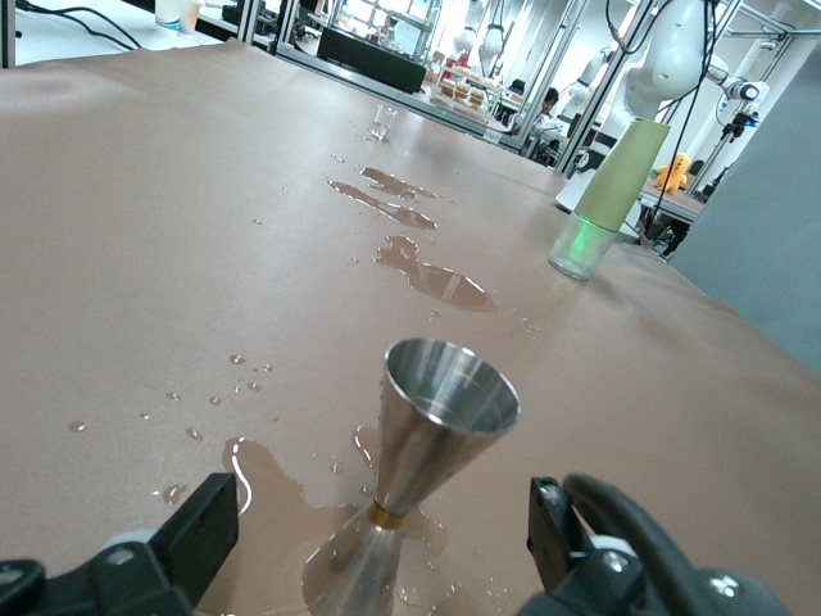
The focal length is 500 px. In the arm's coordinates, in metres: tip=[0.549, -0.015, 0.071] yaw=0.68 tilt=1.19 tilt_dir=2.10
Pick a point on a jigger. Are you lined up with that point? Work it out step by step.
Jigger: at (417, 454)
Spot straight below the gripper: (383, 501)
Offset right in the picture ≈ 0.004 m
Offset up in the picture ≈ 0.000 m
Picture right, in the arm's axes = (cos(yaw), sin(yaw)) = (cos(0.68), sin(0.68)) = (0.778, 0.629)
Picture up, in the arm's axes = (-sin(yaw), cos(yaw)) = (-0.629, 0.778)
Move = offset right · picture right + offset up · picture up = 0.004 · (0.778, 0.629) + 0.000 · (-0.629, 0.778) = (0.003, 0.003) m
Target = tip + move = (0.549, -0.015) + (0.003, 0.003) = (0.552, -0.012) m
Distance to move = √(0.003² + 0.003²) = 0.004 m
Lined up (within 0.02 m)? 0.004 < 0.02, so yes
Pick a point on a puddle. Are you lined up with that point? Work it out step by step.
Puddle: at (276, 481)
Spot straight below the gripper: (383, 501)
Offset right in the picture ≈ -0.034 m
Offset up in the picture ≈ 0.064 m
Picture right, in the arm's axes = (cos(yaw), sin(yaw)) = (cos(0.68), sin(0.68)) = (0.778, 0.629)
Picture up, in the arm's axes = (-sin(yaw), cos(yaw)) = (-0.629, 0.778)
Move = offset right · picture right + offset up · picture up = -0.034 · (0.778, 0.629) + 0.064 · (-0.629, 0.778) = (-0.067, 0.028) m
Target = tip + move = (0.549, -0.015) + (-0.067, 0.028) = (0.482, 0.013) m
Distance to move = √((-0.067)² + 0.028²) = 0.073 m
Lined up (within 0.02 m)? 0.073 ≥ 0.02, so no
